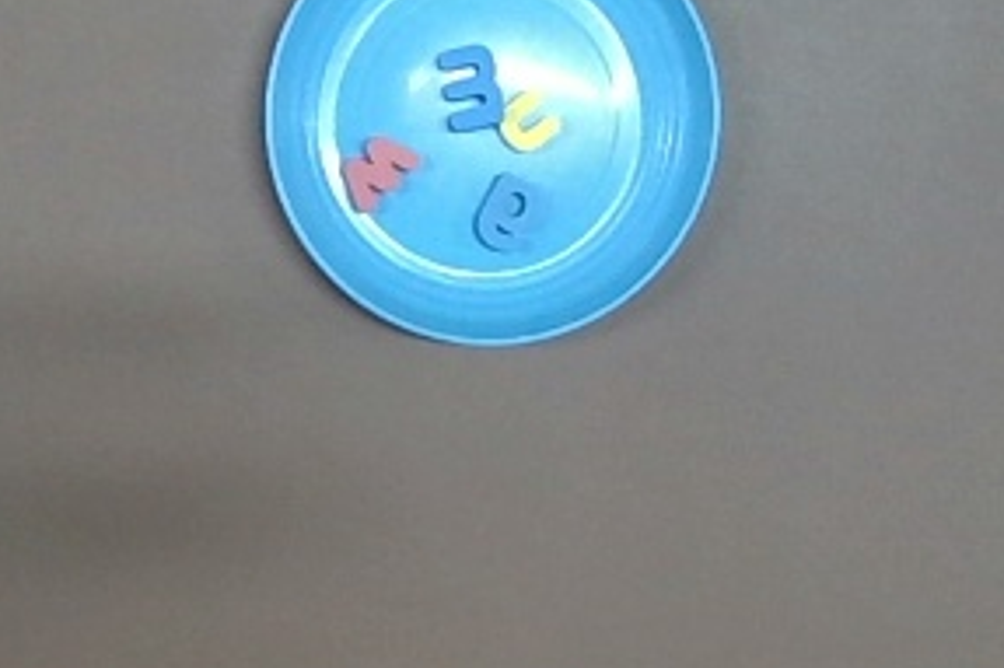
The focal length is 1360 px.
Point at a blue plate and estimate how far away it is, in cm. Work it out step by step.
Pixel: (495, 75)
Endpoints: (267, 117), (718, 117)
Apparent span = 718 - 267 = 451 px
Actual span ~ 19.6 cm
Distance = focal length * actual span / apparent span = 1360 * 19.6 / 451 = 59.1 cm
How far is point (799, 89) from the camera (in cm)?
60.8
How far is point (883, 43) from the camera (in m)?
0.606
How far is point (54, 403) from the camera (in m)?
0.625
